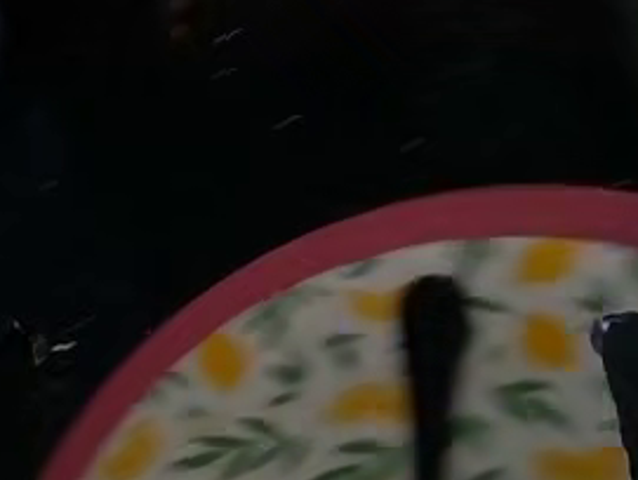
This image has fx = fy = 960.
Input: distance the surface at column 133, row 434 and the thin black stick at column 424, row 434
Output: 0.077 m
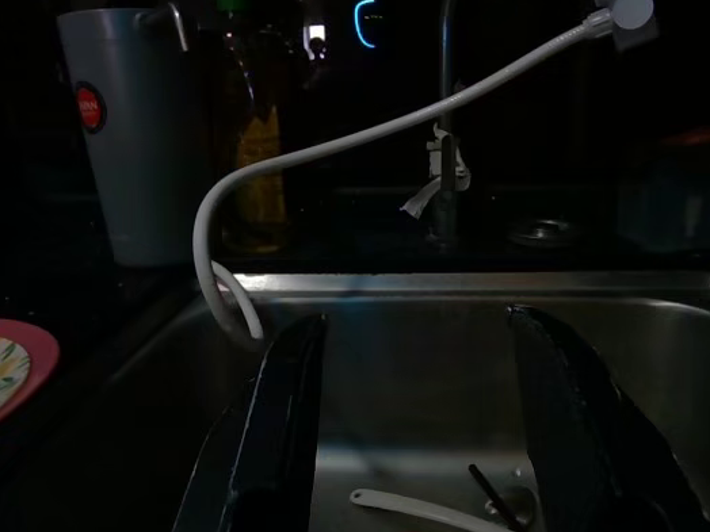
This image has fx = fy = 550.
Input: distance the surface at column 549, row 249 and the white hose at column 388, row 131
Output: 0.220 m
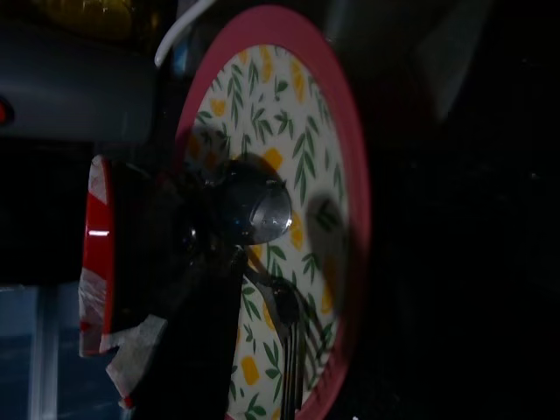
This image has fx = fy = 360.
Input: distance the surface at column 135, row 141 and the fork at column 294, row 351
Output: 0.399 m
